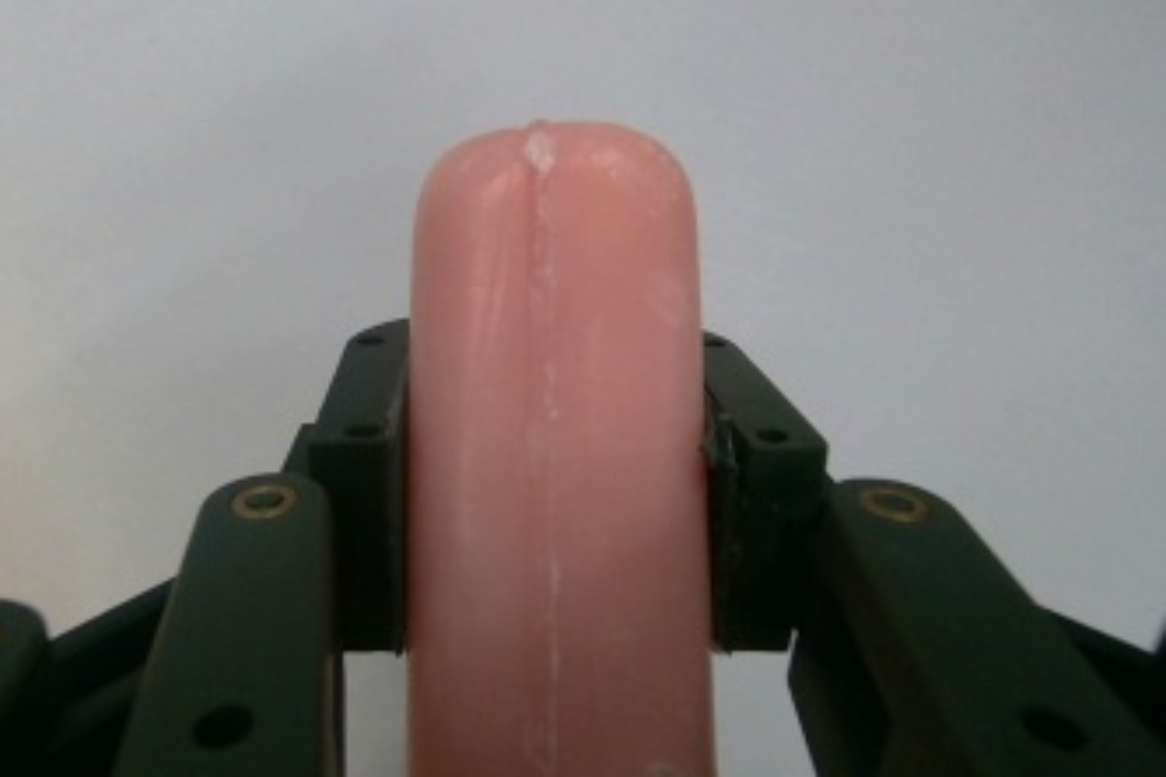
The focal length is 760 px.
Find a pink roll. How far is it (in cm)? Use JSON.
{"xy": [561, 701], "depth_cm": 7.3}
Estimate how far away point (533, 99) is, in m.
0.211
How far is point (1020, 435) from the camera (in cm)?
19.1
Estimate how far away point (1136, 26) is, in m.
0.230
